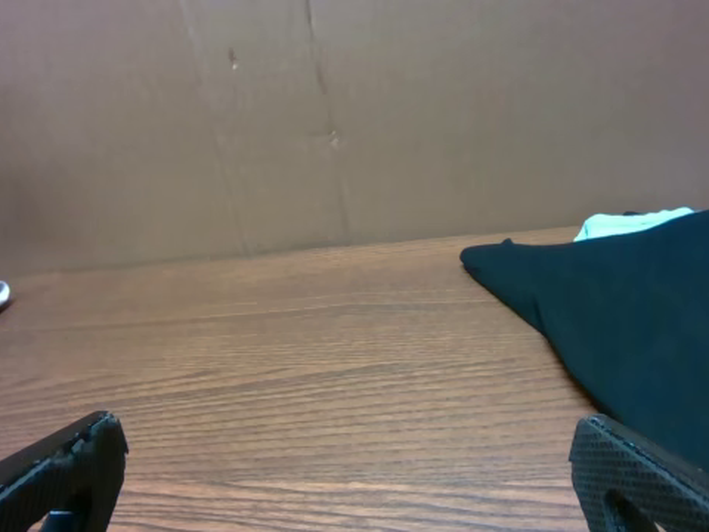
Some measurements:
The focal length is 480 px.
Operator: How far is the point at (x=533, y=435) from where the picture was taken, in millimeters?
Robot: 321mm
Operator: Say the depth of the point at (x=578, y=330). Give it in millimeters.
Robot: 385mm
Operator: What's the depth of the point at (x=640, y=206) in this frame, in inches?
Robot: 23.5in
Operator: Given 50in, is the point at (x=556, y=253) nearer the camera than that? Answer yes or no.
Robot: yes
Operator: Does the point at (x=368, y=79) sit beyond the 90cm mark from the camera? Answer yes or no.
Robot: no
